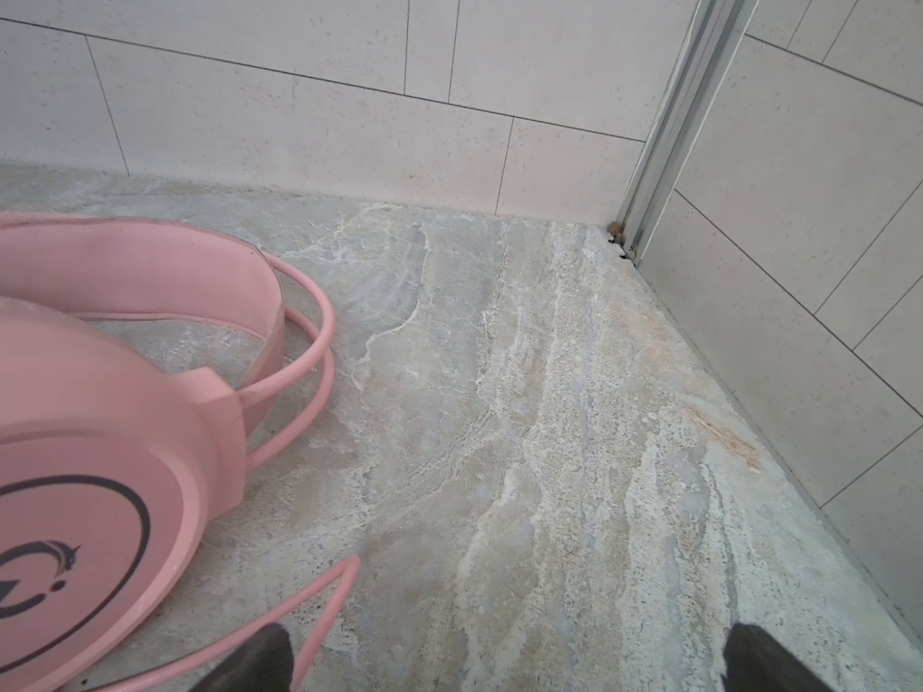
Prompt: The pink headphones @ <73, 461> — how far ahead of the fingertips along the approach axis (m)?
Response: 0.026 m.

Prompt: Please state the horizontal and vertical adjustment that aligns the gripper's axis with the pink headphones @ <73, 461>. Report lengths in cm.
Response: Left 10.0 cm; up 2.8 cm.

